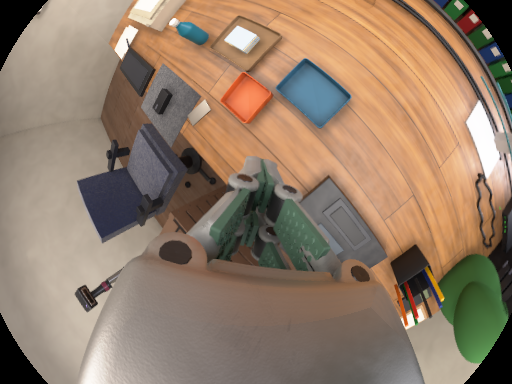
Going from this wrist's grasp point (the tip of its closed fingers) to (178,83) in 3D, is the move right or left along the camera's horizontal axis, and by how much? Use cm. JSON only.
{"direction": "left", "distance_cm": 33.2}

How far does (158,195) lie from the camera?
1.04 meters

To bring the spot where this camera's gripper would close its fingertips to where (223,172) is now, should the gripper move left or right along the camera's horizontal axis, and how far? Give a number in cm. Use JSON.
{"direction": "left", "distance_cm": 11.8}

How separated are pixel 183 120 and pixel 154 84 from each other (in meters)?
0.32

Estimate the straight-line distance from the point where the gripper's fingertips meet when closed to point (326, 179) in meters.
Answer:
0.39

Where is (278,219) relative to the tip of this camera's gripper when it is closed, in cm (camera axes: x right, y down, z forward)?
(1.3, 1.2, -4.3)

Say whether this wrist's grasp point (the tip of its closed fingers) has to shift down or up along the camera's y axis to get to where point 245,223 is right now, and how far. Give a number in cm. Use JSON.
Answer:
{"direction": "down", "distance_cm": 1.7}

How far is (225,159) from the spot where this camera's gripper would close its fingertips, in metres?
0.50

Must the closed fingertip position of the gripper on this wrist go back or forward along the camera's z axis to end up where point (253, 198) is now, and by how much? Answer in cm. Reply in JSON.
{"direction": "back", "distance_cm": 4.2}

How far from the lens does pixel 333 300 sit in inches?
1.28

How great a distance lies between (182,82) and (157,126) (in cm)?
24.7

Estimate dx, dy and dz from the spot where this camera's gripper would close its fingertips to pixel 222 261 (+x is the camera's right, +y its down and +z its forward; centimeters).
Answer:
(-0.7, 1.6, -8.6)

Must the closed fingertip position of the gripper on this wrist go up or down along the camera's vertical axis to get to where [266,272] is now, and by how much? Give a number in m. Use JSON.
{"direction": "down", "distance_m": 0.020}

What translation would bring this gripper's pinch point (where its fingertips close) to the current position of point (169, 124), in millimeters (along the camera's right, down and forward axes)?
(-383, -303, 523)

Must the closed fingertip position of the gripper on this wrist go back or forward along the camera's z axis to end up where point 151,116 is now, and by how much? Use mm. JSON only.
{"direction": "forward", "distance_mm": 554}

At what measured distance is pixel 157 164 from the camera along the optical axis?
38.01 inches

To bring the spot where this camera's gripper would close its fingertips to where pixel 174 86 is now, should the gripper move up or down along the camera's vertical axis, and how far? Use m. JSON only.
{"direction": "up", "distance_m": 0.465}

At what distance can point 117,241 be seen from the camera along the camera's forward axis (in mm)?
1548

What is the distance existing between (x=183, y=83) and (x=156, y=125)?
0.25 metres

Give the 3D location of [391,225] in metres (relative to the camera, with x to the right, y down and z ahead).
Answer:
(0.458, 0.113, 0.442)
